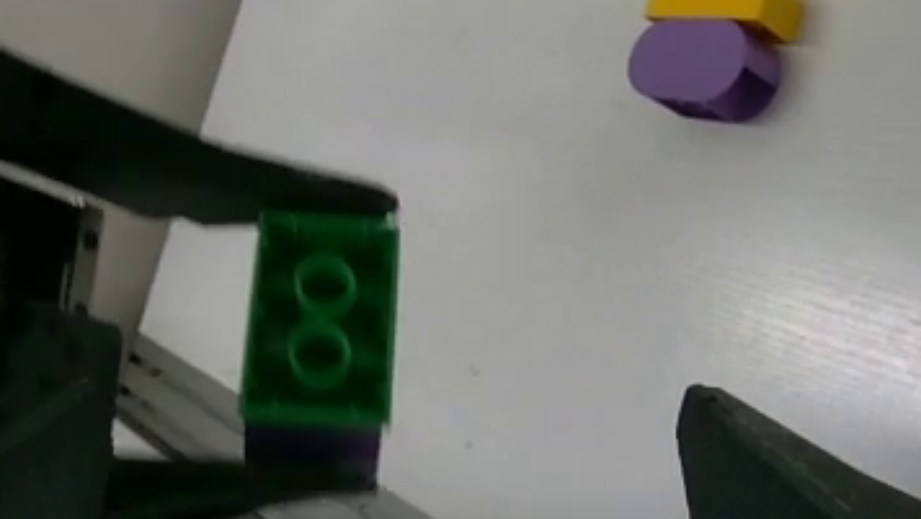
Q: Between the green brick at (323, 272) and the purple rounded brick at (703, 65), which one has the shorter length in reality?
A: the green brick
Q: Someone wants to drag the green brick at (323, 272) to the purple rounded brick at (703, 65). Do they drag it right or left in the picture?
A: right
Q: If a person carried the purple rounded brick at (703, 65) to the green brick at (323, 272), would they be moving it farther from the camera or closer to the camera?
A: closer
